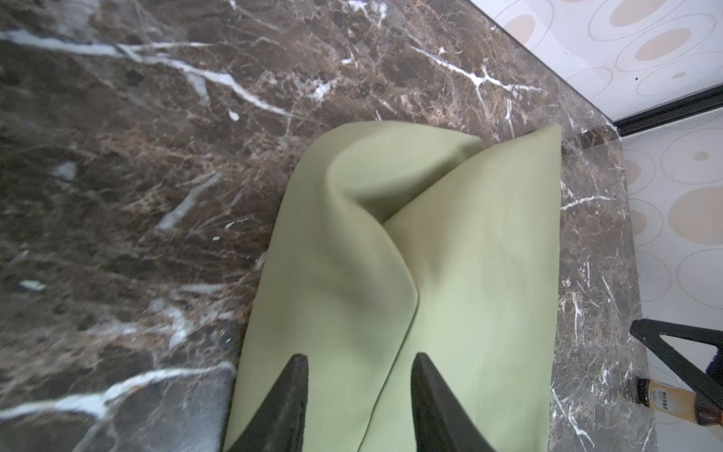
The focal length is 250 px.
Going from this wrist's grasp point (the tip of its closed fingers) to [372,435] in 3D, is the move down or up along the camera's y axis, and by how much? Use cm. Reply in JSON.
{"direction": "down", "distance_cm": 6.8}

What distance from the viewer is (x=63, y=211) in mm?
119

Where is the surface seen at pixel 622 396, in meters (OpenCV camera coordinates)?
(0.431, 0.260, 0.412)

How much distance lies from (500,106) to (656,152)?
0.531m

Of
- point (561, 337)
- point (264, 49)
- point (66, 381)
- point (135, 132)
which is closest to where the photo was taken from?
point (66, 381)

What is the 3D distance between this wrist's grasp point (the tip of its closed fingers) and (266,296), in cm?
7.8

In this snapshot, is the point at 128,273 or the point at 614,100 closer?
the point at 128,273

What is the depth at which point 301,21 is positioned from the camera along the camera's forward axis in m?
0.192

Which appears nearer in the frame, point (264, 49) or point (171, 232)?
point (171, 232)

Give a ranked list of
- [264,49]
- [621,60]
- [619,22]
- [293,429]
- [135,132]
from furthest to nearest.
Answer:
[621,60], [619,22], [264,49], [135,132], [293,429]

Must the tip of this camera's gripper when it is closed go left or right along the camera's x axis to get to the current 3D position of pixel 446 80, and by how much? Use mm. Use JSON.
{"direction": "right", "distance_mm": 94}

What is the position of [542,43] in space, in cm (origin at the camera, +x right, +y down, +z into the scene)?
(29.8, -27.7, 41.1)

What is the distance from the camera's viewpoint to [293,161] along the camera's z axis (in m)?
0.177

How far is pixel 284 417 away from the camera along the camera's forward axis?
0.068 metres

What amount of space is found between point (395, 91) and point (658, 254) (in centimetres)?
69.9

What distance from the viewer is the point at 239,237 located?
155 mm

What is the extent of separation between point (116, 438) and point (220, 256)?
0.090m

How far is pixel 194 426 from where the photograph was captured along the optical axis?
0.441 feet

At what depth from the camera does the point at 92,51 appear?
130mm

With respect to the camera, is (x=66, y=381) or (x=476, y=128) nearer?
(x=66, y=381)

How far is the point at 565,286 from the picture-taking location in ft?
1.162

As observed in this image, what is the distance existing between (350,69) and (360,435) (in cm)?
24.5

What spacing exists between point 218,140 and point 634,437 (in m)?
0.712

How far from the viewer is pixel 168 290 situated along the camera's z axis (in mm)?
135

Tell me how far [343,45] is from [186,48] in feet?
0.378

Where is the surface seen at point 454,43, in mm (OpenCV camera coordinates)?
(109, -193, 286)

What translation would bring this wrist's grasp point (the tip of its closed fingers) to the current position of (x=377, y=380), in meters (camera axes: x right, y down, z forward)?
(0.012, 0.030, 0.049)
